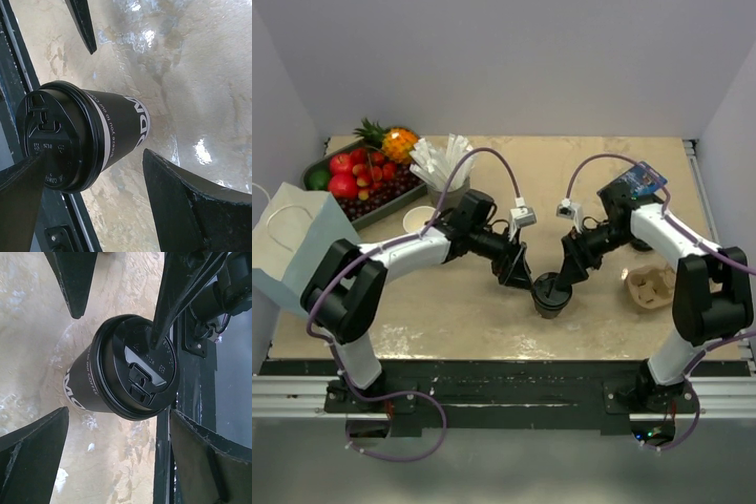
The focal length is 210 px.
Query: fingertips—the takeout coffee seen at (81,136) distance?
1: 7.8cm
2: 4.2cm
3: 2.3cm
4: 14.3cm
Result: 3
